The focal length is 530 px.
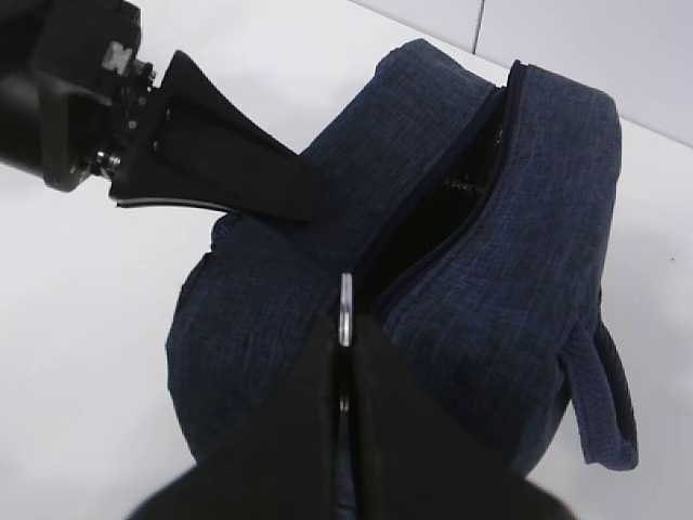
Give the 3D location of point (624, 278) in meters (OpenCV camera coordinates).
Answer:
(0.202, 0.028, 0.394)

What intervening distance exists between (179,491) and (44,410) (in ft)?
1.12

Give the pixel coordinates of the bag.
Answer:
[520, 249]

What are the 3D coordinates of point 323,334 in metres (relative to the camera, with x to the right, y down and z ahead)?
(-0.005, 0.019, 0.105)

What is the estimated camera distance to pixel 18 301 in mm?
391

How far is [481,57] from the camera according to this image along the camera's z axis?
1.840 ft

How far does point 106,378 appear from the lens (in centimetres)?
35.3

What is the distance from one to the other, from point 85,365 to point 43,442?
51 mm

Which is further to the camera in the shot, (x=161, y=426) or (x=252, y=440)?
(x=161, y=426)

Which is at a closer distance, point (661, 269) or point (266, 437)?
point (266, 437)

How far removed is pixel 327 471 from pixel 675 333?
1.242 ft

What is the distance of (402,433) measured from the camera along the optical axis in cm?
7.4

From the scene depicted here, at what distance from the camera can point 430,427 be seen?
7.5cm

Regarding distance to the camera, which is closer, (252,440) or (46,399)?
(252,440)

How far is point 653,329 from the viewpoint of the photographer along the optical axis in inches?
14.50

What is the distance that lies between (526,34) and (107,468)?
19.44 inches

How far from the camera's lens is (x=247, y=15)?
2.049 feet

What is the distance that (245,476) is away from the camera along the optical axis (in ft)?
0.21
